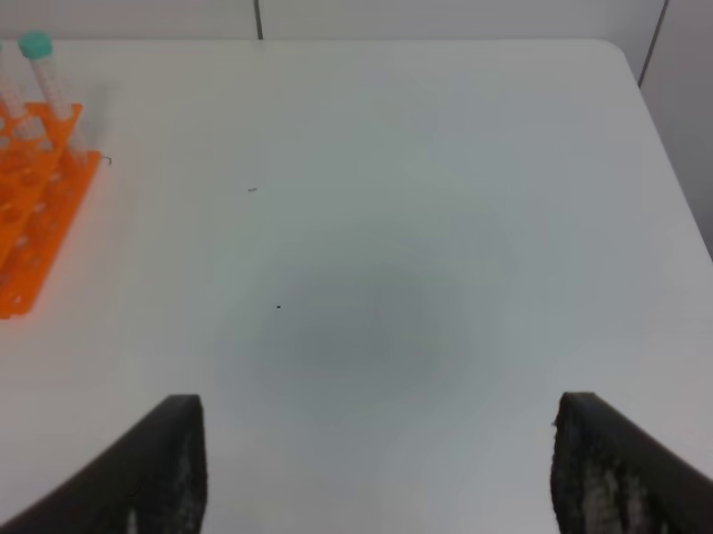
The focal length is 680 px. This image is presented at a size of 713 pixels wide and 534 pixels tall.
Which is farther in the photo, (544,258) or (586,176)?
(586,176)

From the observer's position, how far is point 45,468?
9.1 centimetres

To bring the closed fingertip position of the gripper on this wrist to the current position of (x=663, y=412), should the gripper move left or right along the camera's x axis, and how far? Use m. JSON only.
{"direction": "right", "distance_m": 0.045}

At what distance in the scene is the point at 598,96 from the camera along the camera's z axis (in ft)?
2.084

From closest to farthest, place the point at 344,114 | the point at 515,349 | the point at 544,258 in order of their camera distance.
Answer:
the point at 515,349
the point at 544,258
the point at 344,114

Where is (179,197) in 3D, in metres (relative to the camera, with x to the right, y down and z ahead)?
(-0.142, -0.056, 0.538)

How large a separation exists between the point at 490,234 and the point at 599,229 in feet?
0.275

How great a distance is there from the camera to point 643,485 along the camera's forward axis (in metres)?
0.108

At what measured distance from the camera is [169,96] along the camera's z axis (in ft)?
2.056

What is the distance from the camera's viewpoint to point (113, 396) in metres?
0.417

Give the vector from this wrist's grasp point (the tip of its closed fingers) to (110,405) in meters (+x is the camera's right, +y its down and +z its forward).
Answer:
(-0.043, -0.008, -0.009)

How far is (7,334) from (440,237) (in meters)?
0.307

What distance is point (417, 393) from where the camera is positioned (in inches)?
16.65

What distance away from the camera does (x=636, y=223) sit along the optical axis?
52.6 centimetres

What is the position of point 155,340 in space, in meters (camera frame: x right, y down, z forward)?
(-0.134, 0.048, 0.448)

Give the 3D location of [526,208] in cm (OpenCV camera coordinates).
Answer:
(13.1, -4.7, 53.4)

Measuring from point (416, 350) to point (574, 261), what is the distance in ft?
0.472

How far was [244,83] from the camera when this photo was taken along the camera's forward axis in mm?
642

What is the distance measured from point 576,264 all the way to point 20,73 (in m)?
0.531

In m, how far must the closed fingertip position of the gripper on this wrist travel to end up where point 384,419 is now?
0.297

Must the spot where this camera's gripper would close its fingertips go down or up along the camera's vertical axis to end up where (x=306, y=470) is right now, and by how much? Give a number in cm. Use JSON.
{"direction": "down", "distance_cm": 8.6}

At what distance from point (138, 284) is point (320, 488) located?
0.200 metres

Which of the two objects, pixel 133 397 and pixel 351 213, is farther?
pixel 351 213

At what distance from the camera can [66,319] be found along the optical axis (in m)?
0.458

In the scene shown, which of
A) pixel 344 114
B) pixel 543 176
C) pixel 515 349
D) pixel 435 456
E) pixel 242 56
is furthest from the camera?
pixel 242 56

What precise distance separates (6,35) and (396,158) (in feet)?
1.421
